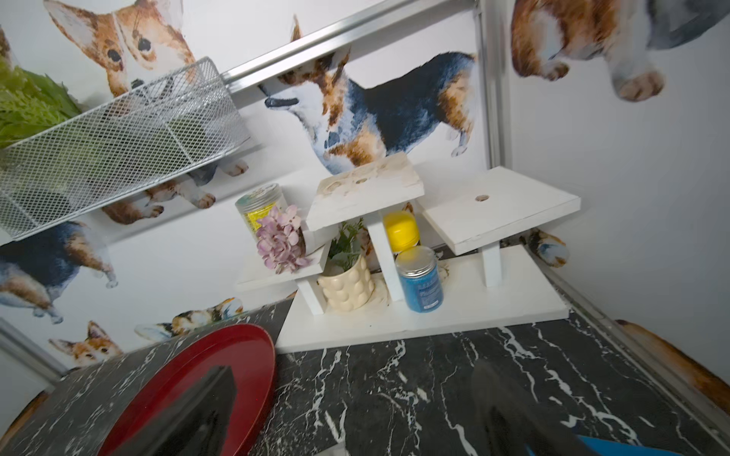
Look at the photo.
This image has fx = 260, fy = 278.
Next, the distance between point (229, 50) and point (214, 88). Answer in cm.
10 centimeters.

From where this photo was taken, how far away is point (494, 70)? Answer in cm.
42 centimeters.

I'd like to know the distance between point (395, 37) and point (67, 141). Answer in cm.
51 centimeters.

Check whether the distance from the camera to point (67, 141) is below 20 centimeters. Write 1 for yes and 0 for no.
0

